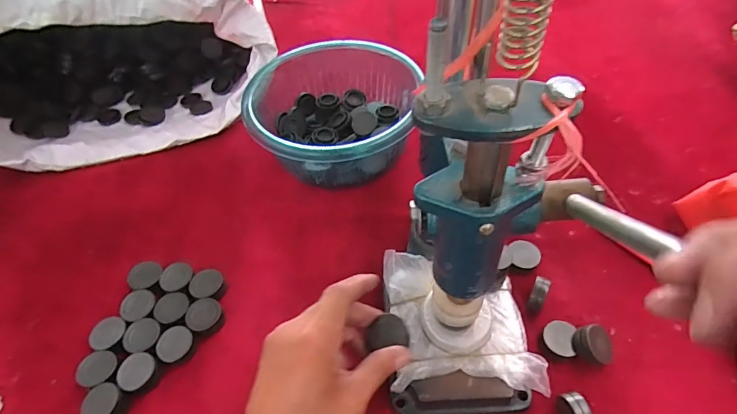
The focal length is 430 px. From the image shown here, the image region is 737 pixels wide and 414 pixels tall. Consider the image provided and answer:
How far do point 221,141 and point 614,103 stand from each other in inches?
21.75

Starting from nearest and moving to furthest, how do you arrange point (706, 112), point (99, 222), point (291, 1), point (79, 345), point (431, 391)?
point (431, 391)
point (79, 345)
point (99, 222)
point (706, 112)
point (291, 1)

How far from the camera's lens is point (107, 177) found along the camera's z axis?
1.863ft

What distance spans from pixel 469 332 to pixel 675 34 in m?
0.66

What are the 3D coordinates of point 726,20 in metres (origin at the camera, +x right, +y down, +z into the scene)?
(0.583, -0.305, 0.707)

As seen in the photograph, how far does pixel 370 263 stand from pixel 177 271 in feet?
0.65

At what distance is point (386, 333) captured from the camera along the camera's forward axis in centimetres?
34.3

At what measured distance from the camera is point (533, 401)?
0.35 metres

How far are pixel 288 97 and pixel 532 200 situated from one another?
1.388 feet

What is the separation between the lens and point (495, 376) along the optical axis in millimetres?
343

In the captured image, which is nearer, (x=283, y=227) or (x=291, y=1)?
(x=283, y=227)

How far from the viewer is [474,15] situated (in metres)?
0.75

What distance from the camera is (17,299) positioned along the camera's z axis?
0.45 meters

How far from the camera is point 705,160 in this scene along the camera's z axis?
52.0 centimetres

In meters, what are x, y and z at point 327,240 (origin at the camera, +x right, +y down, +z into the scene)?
(-0.045, 0.036, 0.467)

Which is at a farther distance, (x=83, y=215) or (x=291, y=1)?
(x=291, y=1)

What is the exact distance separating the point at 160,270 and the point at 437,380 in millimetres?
296

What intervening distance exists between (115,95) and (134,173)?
0.17m

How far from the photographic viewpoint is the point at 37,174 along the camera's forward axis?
0.57m

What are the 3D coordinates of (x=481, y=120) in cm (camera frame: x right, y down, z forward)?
(5.0, -3.8, 19.2)

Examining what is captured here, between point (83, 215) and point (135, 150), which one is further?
point (135, 150)

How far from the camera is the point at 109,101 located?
0.65 m

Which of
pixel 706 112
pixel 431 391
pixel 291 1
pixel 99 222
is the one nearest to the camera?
pixel 431 391
